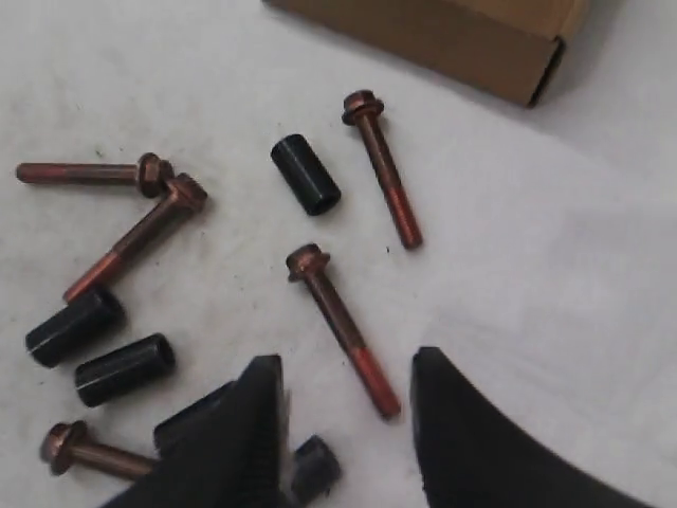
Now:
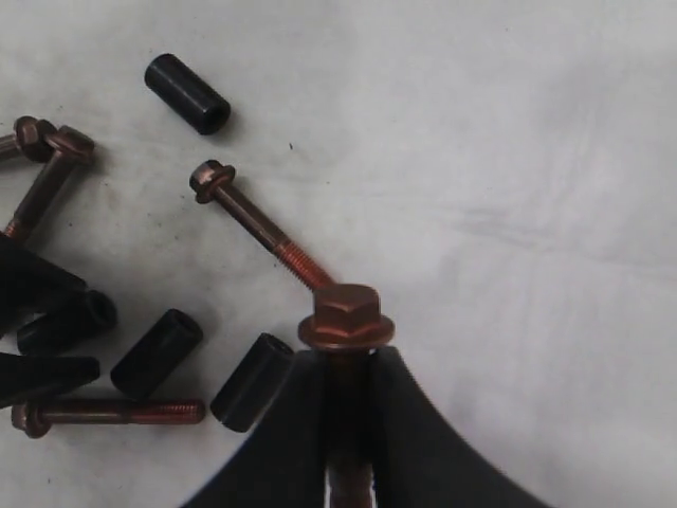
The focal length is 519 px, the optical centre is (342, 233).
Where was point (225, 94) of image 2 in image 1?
[339, 183]
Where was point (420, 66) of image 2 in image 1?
[534, 209]
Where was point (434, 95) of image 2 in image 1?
[542, 241]
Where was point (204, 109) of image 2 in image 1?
[321, 194]
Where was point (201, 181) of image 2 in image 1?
[299, 263]
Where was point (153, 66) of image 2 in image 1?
[284, 142]
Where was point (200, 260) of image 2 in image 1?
[271, 335]
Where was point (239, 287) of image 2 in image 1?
[302, 373]
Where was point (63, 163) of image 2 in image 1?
[174, 207]
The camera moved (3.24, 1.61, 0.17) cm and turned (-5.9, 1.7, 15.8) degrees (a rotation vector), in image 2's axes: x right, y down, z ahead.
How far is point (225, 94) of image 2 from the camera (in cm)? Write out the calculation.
Match in image 1: (339, 183)
Lens distortion: small
Corrected for the turn = (339, 183) rotated by (5.9, -1.7, -15.8) degrees = (302, 134)
Shift in x = 302 − 225 = 77 px
Pixels from centre = 302 − 342 = -40 px
Depth = (focal length × move right − pixels from centre × move ahead) / shift = (519 × 3.24 − (-40) × 0.17) / 77 = (1681.56 − (-6.8)) / 77 = 1688.36 / 77 = 21.9 cm
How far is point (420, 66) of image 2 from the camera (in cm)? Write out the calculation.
Match in image 1: (534, 209)
Lens distortion: small
Corrected for the turn = (534, 209) rotated by (5.9, -1.7, -15.8) degrees = (498, 106)
Shift in x = 498 − 420 = 78 px
Pixels from centre = 498 − 342 = 156 px
Depth = (focal length × move right − pixels from centre × move ahead) / shift = (519 × 3.24 − 156 × 0.17) / 78 = (1681.56 − 26.52) / 78 = 1655.04 / 78 = 21.2 cm
